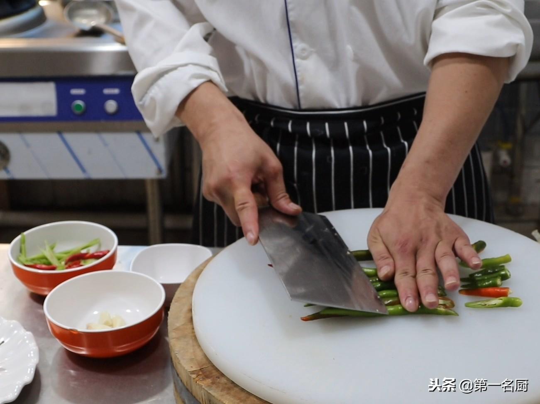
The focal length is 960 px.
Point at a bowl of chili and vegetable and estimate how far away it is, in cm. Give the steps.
Pixel: (61, 253)
Endpoints: (11, 265), (117, 240)
Span in the image = √((117 − 11)² + (265 − 240)²) = 109 px
Real span ≈ 12.9 cm
Depth = focal length × real span ÷ span in the image = 960 × 12.9 ÷ 109 = 113.6 cm
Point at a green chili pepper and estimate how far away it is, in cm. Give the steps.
Pixel: (390, 310)
Endpoints: (301, 317), (455, 312)
Span in the image = √((455 − 301)² + (317 − 312)²) = 154 px
Real span ≈ 15.1 cm
Depth = focal length × real span ÷ span in the image = 960 × 15.1 ÷ 154 = 94.1 cm
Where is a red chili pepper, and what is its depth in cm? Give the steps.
Pixel: (486, 292)
Endpoints: (459, 292), (511, 292)
Span in the image = 511 − 459 = 52 px
Real span ≈ 5.3 cm
Depth = focal length × real span ÷ span in the image = 960 × 5.3 ÷ 52 = 97.8 cm
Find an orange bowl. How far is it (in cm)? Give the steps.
Pixel: (109, 299)
Endpoints: (46, 319), (163, 305)
Span in the image = √((163 − 46)² + (319 − 305)²) = 118 px
Real span ≈ 12.7 cm
Depth = focal length × real span ÷ span in the image = 960 × 12.7 ÷ 118 = 103.3 cm
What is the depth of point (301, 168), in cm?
124.0
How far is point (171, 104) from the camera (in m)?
1.158
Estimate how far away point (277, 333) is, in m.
0.938
